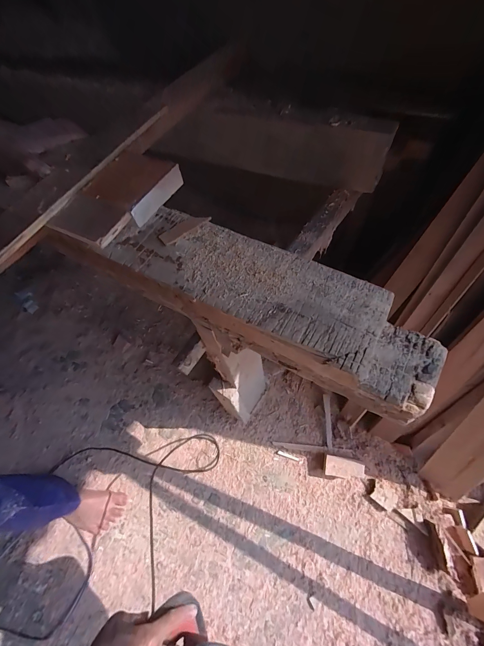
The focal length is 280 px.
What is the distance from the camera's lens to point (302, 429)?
92.7 centimetres

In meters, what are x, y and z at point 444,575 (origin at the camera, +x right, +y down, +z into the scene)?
(0.518, 0.646, 0.730)

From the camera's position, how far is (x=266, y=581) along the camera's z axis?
2.482 ft

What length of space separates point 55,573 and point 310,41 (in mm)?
1376

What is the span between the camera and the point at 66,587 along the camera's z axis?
2.542ft

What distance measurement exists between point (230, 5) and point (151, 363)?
1031 millimetres

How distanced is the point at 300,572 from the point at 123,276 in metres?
0.871

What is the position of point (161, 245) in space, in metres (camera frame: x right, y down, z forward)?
(-0.124, -0.119, 0.437)

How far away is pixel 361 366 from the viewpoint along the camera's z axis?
32.1 cm

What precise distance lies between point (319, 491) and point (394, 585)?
26.5 centimetres

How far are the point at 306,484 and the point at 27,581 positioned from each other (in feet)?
2.702

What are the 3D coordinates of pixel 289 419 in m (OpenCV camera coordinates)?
(0.158, 0.319, 0.946)

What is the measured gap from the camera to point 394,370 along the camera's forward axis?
0.361 m

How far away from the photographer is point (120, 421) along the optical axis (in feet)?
3.298

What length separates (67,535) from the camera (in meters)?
0.834

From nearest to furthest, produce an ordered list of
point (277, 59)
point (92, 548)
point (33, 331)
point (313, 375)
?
point (313, 375) → point (277, 59) → point (92, 548) → point (33, 331)

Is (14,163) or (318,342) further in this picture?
(14,163)

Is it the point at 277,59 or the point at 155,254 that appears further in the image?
the point at 277,59

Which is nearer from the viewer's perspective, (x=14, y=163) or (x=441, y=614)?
(x=14, y=163)

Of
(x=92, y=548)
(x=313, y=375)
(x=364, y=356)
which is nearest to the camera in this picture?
(x=364, y=356)

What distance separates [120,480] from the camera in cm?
90.3

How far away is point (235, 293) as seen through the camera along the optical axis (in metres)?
0.381

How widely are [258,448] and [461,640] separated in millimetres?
623
